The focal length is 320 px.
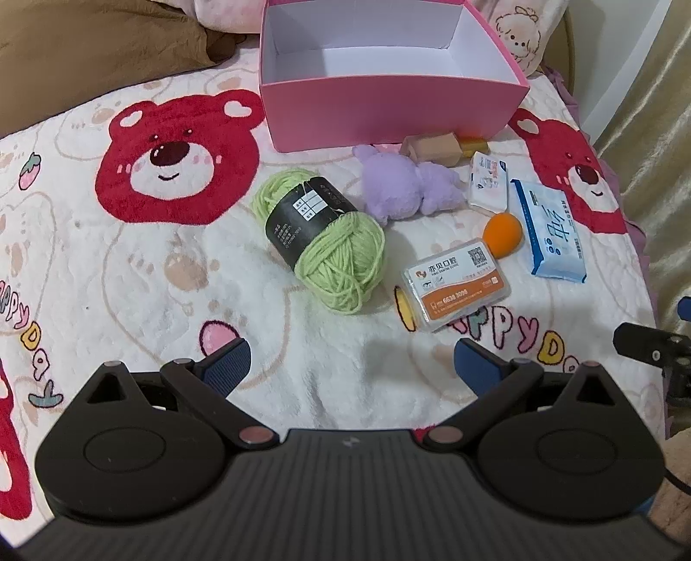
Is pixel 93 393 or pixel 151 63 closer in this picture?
pixel 93 393

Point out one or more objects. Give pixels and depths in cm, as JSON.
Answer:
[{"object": "open pink box", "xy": [388, 99], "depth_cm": 28.4}, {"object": "bear-print blanket", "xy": [129, 268], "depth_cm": 27.3}, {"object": "orange-labelled plastic case", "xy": [455, 284], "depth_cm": 26.3}]

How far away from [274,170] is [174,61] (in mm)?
267

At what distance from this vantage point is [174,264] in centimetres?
28.0

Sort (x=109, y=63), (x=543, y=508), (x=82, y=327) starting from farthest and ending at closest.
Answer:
(x=109, y=63), (x=82, y=327), (x=543, y=508)

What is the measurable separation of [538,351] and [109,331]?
42.0 cm

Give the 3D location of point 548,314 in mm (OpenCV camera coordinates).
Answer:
(206, 48, 285)

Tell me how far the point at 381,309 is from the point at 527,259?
0.171 metres

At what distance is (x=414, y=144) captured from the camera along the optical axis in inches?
13.04

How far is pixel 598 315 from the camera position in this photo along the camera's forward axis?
287 millimetres

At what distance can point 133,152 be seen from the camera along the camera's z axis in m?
0.328

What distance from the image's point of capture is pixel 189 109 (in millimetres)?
356

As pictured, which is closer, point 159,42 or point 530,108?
point 159,42

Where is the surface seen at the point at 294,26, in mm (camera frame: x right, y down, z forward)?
(-76, -338, 355)

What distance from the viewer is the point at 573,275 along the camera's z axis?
0.296 metres

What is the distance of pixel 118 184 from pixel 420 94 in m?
0.359

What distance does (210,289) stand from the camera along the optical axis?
0.898 feet

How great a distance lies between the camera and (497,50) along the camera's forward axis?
0.996 ft
